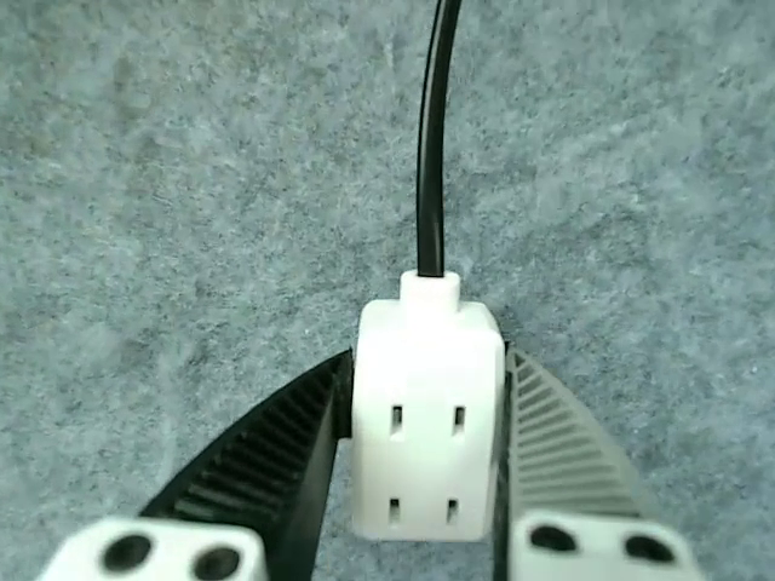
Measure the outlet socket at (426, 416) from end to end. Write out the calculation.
True span: about 5.6 cm
Opposite edges: (418, 540), (436, 278)
Span in the image = sqrt((436 - 418)^2 + (540 - 278)^2) = 263 px
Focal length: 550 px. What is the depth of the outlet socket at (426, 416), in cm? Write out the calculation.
Depth = focal length * true span / span in the image = 550 * 5.6 / 263 = 11.7 cm
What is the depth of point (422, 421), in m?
0.110
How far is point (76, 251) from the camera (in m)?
0.143
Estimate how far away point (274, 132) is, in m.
0.132
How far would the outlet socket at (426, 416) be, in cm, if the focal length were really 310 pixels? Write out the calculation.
Depth = focal length * true span / span in the image = 310 * 5.6 / 263 = 6.6 cm
